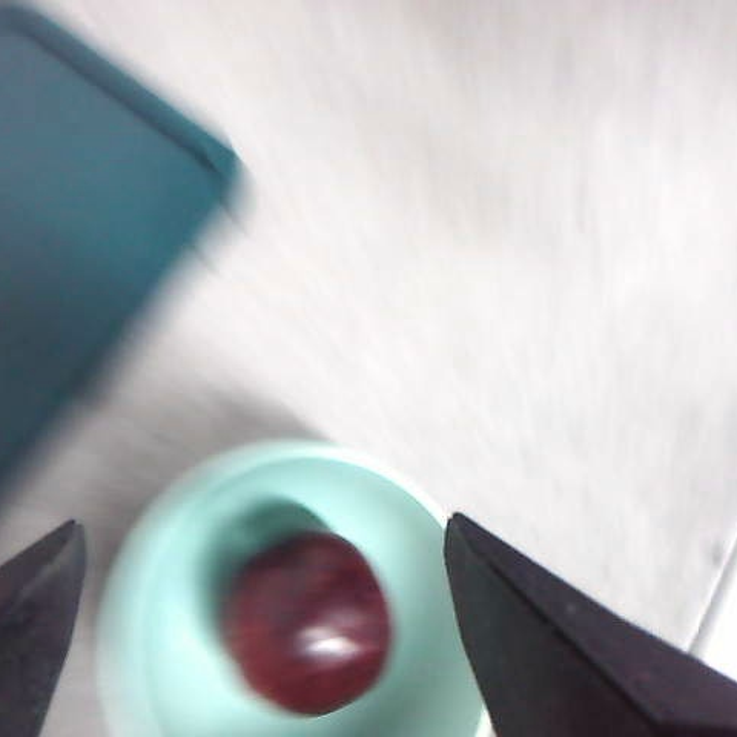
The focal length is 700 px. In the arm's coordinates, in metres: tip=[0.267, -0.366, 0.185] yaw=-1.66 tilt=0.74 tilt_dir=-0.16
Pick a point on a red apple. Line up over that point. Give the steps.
Red apple: at (306, 614)
Spot straight below the gripper: (247, 591)
Gap right in the picture ≈ 0.019 m
Gap up in the picture ≈ -0.008 m
Picture right, in the arm's axes = (cos(yaw), sin(yaw)) = (cos(-1.66), sin(-1.66)) = (-0.089, -0.996)
Picture up, in the arm's axes = (-sin(yaw), cos(yaw)) = (0.996, -0.089)
Move = gap right × picture right + gap up × picture up = 0.019 × (-0.089, -0.996) + (-0.008) × (0.996, -0.089) = (-0.010, -0.018) m
Goal = tip + move = (0.267, -0.366) + (-0.010, -0.018) = (0.257, -0.384) m
Length of the move = √((-0.010)² + (-0.018)²) = 0.021 m
Already lined up (within 0.02 m)? 0.021 ≥ 0.02, so no
